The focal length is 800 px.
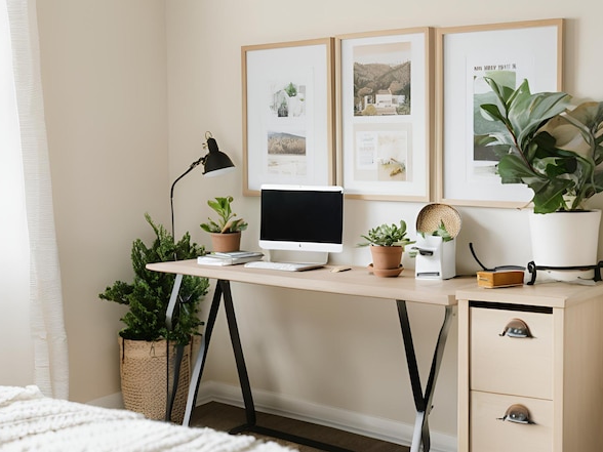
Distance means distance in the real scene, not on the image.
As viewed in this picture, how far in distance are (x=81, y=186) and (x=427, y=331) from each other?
1.67m

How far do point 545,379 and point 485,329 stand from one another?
24 cm

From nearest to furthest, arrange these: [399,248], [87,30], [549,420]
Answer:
[549,420] < [399,248] < [87,30]

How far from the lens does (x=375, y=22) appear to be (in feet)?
10.9

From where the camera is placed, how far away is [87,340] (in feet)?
12.2

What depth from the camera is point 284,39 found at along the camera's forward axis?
11.9 ft

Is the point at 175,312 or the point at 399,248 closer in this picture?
the point at 399,248

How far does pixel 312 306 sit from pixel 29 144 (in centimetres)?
140

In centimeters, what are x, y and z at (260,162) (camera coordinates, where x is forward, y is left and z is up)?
(373, 19, 29)

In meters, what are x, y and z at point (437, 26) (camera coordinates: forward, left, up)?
(3.17, -0.54, 0.79)

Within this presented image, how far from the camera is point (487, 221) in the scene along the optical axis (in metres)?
3.10

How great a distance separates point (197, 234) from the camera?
13.2 feet

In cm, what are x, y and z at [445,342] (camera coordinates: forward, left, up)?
(300, -54, -44)

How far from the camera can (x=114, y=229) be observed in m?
3.83

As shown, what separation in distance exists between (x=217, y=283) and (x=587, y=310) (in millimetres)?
1599

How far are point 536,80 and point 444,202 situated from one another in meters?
0.58

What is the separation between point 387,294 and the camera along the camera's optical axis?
2.74m

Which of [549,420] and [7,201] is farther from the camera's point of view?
[7,201]

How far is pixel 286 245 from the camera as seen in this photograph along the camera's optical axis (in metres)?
3.52

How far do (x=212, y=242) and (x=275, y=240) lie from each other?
1.08 feet

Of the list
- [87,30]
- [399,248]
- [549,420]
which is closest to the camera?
[549,420]

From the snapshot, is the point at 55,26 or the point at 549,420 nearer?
the point at 549,420

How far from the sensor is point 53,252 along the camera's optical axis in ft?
11.0
